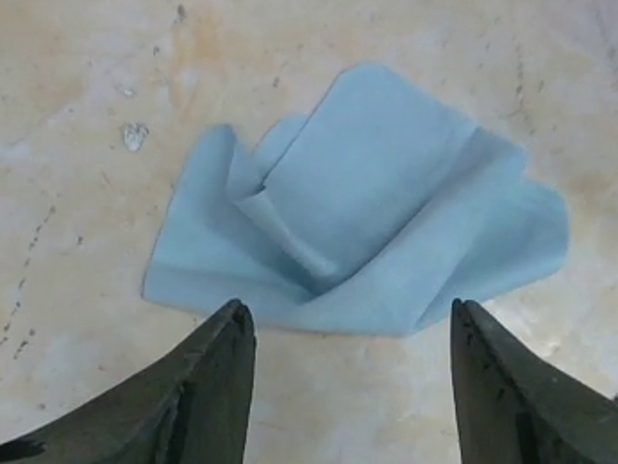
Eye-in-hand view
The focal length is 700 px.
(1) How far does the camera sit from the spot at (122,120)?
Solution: Around 21.9 centimetres
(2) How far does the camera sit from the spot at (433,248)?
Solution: Around 21.9 centimetres
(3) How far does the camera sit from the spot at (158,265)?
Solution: Around 21.2 centimetres
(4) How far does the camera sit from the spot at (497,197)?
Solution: Around 22.5 centimetres
